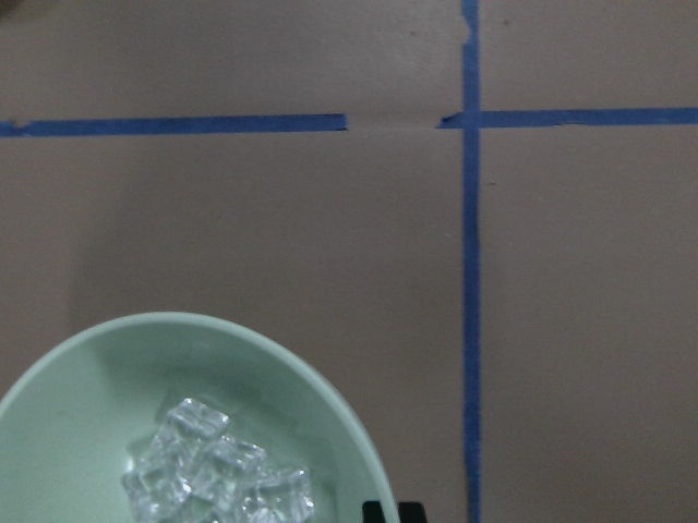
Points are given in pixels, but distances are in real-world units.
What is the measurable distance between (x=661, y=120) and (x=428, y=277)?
0.538 feet

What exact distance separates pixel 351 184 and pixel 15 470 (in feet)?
0.67

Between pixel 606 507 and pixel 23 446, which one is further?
pixel 606 507

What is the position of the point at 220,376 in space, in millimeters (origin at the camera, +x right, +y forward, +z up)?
(-56, 217, -50)

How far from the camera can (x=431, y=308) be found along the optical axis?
0.947ft

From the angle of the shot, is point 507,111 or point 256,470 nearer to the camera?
point 256,470

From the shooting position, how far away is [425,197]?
0.953ft

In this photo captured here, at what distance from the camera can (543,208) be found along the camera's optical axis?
0.953 ft

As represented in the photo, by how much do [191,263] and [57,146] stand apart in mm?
102

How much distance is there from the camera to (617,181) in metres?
0.29

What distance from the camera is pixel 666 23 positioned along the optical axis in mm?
295

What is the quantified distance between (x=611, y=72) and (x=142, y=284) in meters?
0.30

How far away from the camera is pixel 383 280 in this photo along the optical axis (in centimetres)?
28.9

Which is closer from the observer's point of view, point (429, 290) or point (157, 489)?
point (157, 489)

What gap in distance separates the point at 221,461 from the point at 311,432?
0.04 metres

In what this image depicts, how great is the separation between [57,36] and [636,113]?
0.34 metres

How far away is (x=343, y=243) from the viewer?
0.952ft

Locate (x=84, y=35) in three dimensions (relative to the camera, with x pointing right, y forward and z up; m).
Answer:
(-0.154, 0.291, 0.130)

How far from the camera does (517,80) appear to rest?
0.29m

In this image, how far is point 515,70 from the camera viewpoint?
29.3 cm

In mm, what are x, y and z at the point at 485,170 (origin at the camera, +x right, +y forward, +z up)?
(78, 291, 52)
